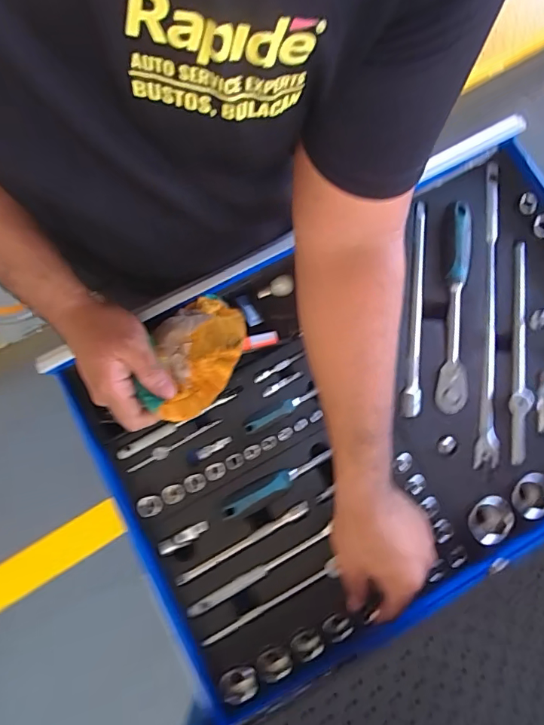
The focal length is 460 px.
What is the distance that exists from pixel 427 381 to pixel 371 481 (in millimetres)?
155

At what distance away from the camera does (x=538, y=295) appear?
1.687 feet

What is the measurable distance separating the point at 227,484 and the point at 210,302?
0.193m

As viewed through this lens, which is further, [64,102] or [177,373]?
[177,373]

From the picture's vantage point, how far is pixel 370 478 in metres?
0.407

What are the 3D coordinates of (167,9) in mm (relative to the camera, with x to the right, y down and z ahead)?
(-45, -153, 192)

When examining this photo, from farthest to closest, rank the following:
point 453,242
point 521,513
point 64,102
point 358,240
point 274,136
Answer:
point 453,242 → point 521,513 → point 358,240 → point 274,136 → point 64,102

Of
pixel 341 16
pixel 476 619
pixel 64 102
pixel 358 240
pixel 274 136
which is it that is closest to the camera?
pixel 341 16

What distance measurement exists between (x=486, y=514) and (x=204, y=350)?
1.145 ft

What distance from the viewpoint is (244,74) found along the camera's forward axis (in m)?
0.215

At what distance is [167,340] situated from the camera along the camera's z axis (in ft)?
1.470

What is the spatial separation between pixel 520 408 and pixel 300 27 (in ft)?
1.452

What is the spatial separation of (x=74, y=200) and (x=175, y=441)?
0.272 metres

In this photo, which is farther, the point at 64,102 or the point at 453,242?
the point at 453,242

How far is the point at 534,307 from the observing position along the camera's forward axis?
514mm

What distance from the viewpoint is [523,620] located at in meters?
0.394

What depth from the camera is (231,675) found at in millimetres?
461

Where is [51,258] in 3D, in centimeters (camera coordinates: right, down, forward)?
(-19.9, -9.4, 41.4)

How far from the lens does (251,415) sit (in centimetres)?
50.0

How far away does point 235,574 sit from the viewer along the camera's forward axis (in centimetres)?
47.5

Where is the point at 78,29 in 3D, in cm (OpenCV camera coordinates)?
(-8.6, -14.8, 19.8)

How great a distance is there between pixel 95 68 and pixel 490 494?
19.70 inches

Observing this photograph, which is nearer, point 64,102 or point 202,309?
point 64,102
